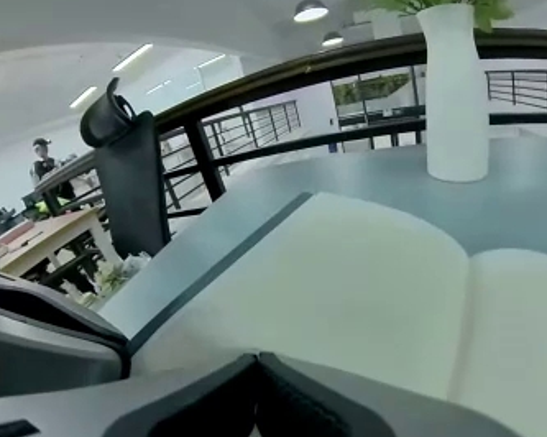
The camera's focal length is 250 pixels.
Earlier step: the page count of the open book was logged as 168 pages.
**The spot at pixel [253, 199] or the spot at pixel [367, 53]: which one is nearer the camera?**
spot at pixel [253, 199]

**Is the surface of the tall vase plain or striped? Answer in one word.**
Plain

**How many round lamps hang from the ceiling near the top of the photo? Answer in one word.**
Two

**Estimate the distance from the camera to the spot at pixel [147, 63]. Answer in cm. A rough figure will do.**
448

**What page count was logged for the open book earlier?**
The logged page count was 168 pages.

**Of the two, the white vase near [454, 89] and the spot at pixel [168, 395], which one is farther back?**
white vase near [454, 89]

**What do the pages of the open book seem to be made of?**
Paper

